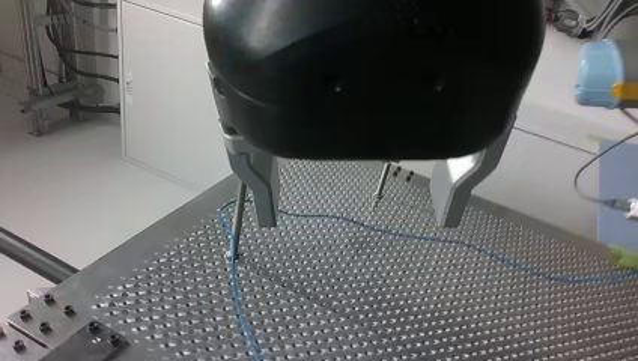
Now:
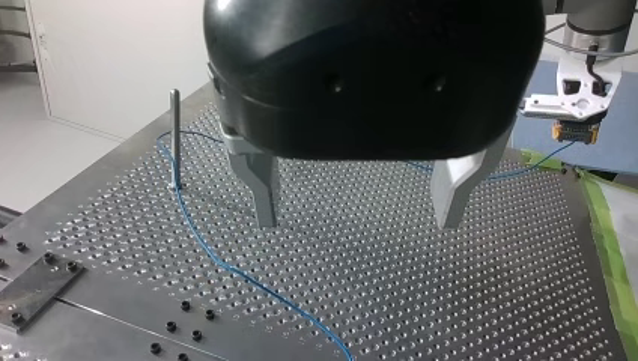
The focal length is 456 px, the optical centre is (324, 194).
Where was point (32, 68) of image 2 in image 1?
[116, 110]
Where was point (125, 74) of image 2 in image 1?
[200, 124]
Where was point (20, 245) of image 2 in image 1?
[67, 309]
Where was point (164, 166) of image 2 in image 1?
[224, 231]
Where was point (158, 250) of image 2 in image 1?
[205, 329]
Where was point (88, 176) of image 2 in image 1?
[147, 236]
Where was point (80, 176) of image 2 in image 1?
[139, 236]
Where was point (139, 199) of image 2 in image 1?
[194, 266]
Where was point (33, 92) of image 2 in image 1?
[114, 132]
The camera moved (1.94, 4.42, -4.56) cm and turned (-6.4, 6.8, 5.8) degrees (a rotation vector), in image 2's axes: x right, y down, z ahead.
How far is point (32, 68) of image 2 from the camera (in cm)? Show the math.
In image 1: (116, 110)
Lens distortion: small
With the camera's turn undone = (116, 110) rotated by (6.4, -6.8, -5.8) degrees = (29, 75)
Parallax in y = 75 - 68 = 7 px, too small to triangulate
Estimated depth: about 204.7 cm
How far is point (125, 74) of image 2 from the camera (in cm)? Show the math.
In image 1: (200, 124)
Lens distortion: small
With the camera's turn undone = (200, 124) rotated by (6.4, -6.8, -5.8) degrees = (126, 83)
Parallax in y = 83 - 74 = 9 px, too small to triangulate
Estimated depth: about 171.0 cm
